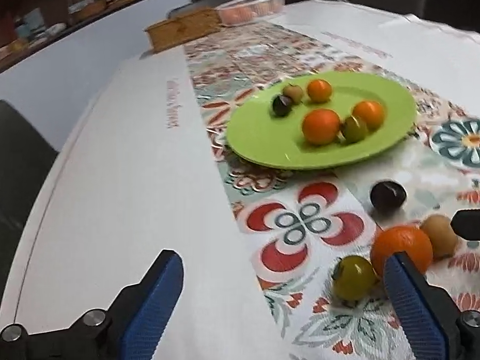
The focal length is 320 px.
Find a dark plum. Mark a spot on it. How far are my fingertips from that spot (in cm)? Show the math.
Where the fingertips would meet: pixel (282, 254), depth ≈ 13.1 cm
Dark plum: pixel (388, 195), depth ≈ 23.0 cm
Forward = object depth - fingertip depth = 23.0 - 13.1 = 9.9 cm
Right of the fingertips ≈ 7.9 cm
Down from the fingertips ≈ -1.7 cm
Total distance = √(forward² + right² + down²) = √(9.9² + 7.9² + (-1.7)²) = 12.8 cm
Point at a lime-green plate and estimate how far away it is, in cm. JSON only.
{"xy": [277, 141], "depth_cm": 34.8}
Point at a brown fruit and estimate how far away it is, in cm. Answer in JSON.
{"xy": [442, 234], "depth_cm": 18.7}
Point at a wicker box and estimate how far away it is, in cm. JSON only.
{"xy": [184, 27], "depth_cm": 99.0}
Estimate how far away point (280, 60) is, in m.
0.595
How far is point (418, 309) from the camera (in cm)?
8.1
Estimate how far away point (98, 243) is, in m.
0.282
